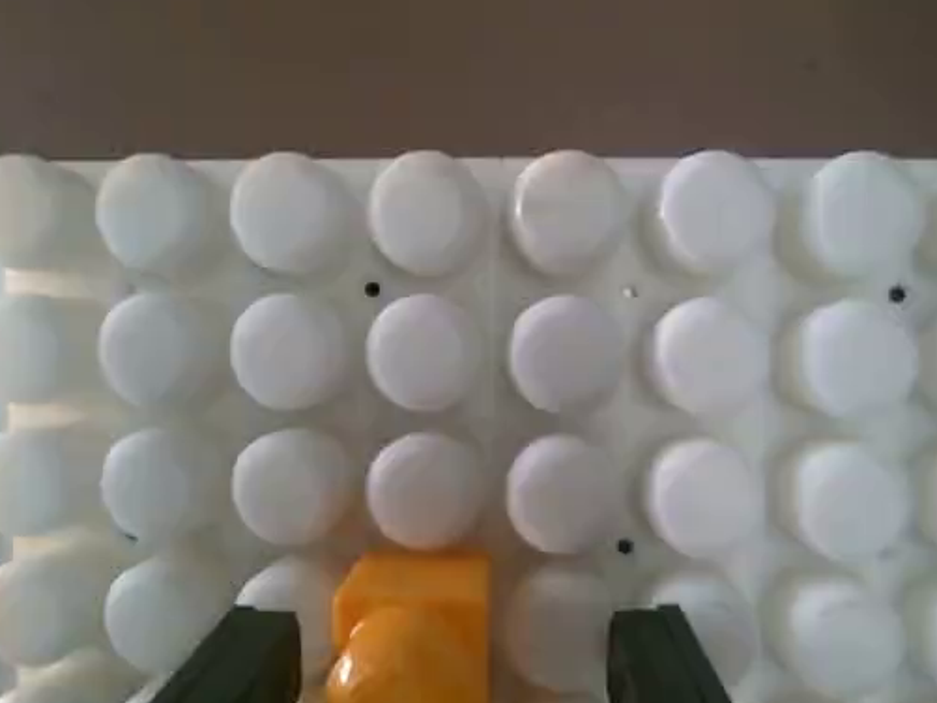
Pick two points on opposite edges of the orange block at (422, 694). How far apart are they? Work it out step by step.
Actual size: about 3.0 cm
Opposite edges: (326, 694), (487, 694)
Size in pixels = 487 - 326 = 161 px
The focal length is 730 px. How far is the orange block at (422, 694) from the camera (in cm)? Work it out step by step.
Distance from the camera = focal length * actual size / size in pixels = 730 * 3.0 / 161 = 13.6 cm
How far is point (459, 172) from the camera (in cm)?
15.9
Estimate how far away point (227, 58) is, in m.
0.192
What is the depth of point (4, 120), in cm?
19.5
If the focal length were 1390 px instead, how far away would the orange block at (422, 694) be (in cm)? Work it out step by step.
Distance from the camera = focal length * actual size / size in pixels = 1390 * 3.0 / 161 = 25.9 cm
